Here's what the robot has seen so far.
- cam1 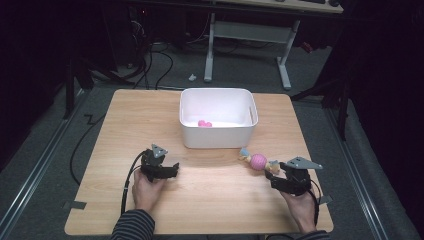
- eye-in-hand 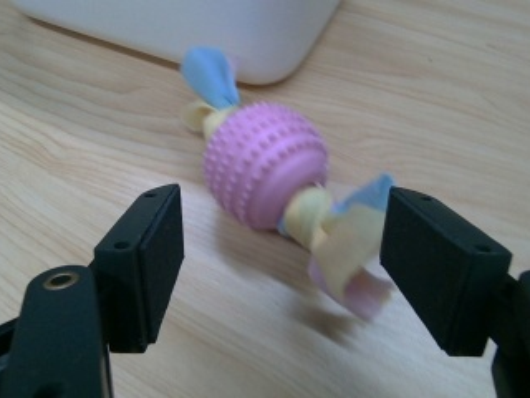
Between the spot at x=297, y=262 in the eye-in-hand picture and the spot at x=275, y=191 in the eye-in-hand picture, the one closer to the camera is the spot at x=275, y=191 in the eye-in-hand picture.
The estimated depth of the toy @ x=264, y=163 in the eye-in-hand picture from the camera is 5.6 in.
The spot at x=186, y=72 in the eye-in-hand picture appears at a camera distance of 7.3 in.
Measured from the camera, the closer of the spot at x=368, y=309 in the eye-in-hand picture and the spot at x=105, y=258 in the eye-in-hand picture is the spot at x=105, y=258 in the eye-in-hand picture.
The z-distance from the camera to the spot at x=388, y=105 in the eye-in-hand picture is 9.3 in.
